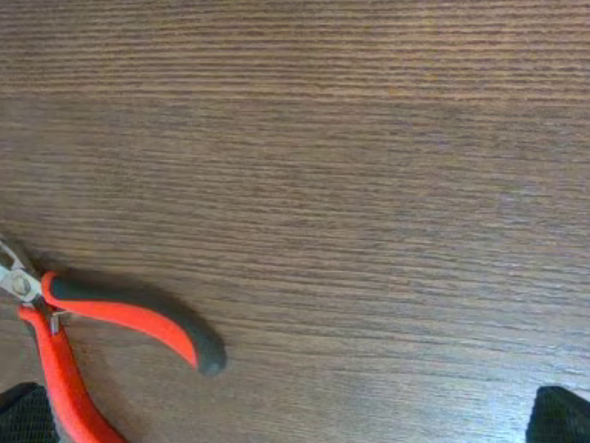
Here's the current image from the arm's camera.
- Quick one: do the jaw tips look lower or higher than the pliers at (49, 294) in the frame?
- In the frame, the jaw tips appear lower than the pliers at (49, 294).
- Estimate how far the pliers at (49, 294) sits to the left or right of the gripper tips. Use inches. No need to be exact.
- Close to 4 in to the left.
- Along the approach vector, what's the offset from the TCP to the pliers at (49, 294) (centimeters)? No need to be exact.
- 10 cm forward.
